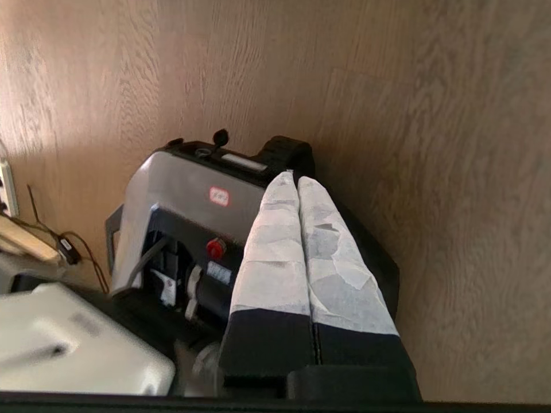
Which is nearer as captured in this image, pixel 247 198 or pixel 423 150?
pixel 247 198

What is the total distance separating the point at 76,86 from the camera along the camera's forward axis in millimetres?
988

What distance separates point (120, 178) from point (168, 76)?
35.6 cm

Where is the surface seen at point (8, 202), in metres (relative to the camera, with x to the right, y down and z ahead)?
(-1.072, -0.017, 1.433)

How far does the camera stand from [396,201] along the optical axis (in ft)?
2.122

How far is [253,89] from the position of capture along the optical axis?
713 mm

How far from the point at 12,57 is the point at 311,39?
1.000 metres

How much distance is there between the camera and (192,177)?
0.516 meters

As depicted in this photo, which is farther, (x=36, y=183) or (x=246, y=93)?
(x=36, y=183)

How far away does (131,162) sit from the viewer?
974 millimetres

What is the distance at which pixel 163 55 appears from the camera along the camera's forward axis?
79.5cm

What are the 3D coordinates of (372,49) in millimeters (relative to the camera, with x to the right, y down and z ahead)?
(151, -246, 585)

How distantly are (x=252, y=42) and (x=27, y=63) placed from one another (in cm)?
80.5

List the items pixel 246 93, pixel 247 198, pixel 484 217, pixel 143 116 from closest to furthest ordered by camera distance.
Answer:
pixel 247 198 < pixel 484 217 < pixel 246 93 < pixel 143 116

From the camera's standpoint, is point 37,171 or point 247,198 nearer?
point 247,198

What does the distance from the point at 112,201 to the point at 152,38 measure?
19.75 inches

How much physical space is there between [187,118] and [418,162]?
494 millimetres

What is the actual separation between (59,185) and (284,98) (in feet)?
3.008

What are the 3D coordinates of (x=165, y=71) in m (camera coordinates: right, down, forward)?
(-0.243, -0.298, 0.807)

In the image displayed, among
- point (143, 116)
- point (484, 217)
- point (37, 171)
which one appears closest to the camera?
point (484, 217)

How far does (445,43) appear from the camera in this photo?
534mm

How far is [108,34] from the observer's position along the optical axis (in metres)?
0.847

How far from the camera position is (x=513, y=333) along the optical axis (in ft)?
2.030
